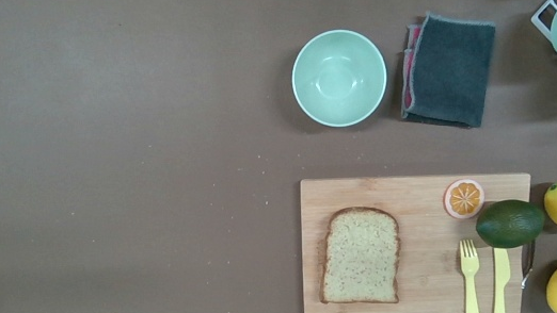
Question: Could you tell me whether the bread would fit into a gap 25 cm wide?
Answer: Yes.

